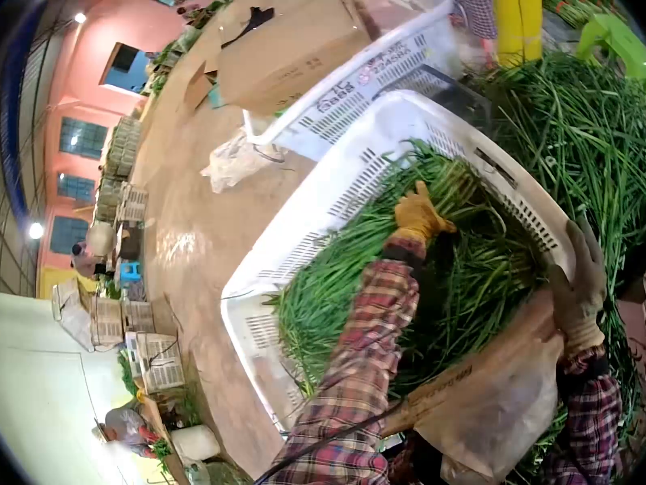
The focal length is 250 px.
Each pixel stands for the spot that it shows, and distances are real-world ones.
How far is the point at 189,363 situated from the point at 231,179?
4.027ft

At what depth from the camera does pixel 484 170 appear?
0.341 m

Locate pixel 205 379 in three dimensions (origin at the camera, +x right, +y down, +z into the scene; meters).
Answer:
(-0.729, 0.839, 1.236)

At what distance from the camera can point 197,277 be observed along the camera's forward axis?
53.65 inches

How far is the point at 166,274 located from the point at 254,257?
1545mm

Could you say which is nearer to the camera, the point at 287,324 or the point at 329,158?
the point at 329,158

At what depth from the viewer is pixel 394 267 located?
0.324 metres

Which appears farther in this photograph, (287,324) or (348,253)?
(287,324)

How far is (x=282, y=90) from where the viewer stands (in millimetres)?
529

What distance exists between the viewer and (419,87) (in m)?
0.570

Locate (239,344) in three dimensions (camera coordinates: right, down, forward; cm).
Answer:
(-20.9, 25.2, 55.5)

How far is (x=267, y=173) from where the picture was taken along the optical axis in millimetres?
1057

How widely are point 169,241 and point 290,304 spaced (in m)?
1.538

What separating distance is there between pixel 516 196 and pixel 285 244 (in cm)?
48.7

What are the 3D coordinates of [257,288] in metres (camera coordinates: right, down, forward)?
(-0.166, 0.115, 0.605)

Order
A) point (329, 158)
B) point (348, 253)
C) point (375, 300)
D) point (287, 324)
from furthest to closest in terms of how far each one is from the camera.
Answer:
1. point (287, 324)
2. point (348, 253)
3. point (329, 158)
4. point (375, 300)

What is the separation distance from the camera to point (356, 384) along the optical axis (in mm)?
219

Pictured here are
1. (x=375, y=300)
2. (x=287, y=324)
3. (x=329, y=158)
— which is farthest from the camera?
(x=287, y=324)

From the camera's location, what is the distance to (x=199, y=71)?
175.2 cm

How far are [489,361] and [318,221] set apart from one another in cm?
45.1

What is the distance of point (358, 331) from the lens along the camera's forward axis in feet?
0.885

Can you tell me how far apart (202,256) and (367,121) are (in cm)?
125.8
